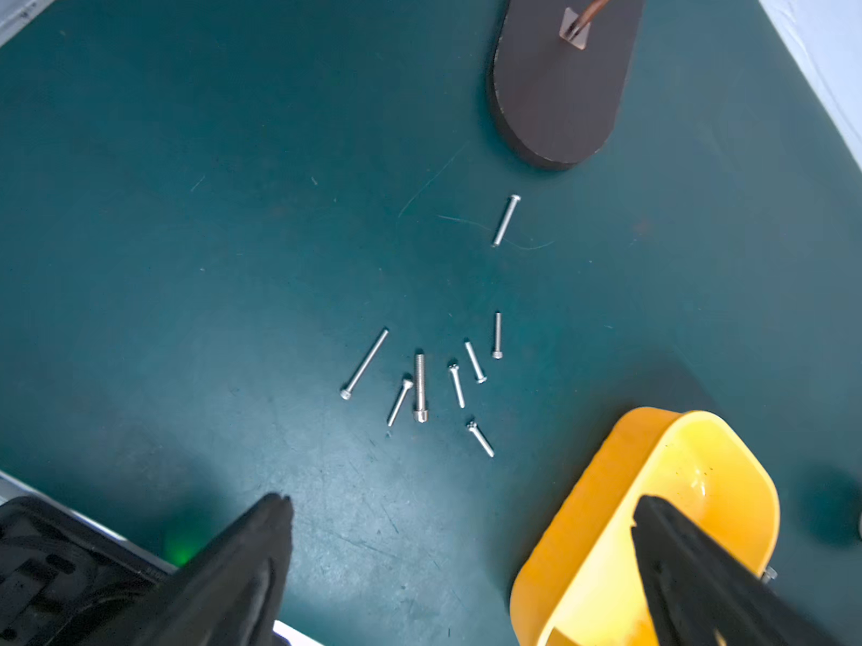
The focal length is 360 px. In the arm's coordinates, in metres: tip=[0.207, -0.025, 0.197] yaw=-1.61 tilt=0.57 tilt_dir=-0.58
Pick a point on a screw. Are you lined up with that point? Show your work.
Screw: pixel (345, 391)
Spot straight below the gripper: (387, 388)
Offset right in the image: about -0.030 m
Offset up in the image: about 0.000 m
Image right, in the arm's axes = (cos(yaw), sin(yaw)) = (cos(-1.61), sin(-1.61)) = (-0.039, -0.999)
Image up, in the arm's axes = (-sin(yaw), cos(yaw)) = (0.999, -0.039)
Move = offset right * image right + offset up * image up = -0.030 * (-0.039, -0.999) + 0.000 * (0.999, -0.039) = (0.001, 0.030) m
Goal = tip + move = (0.207, -0.025) + (0.001, 0.030) = (0.208, 0.005) m
Distance to move = sqrt(0.001^2 + 0.030^2) = 0.030 m
Lined up (within 0.02 m)? 0.030 >= 0.02, so no
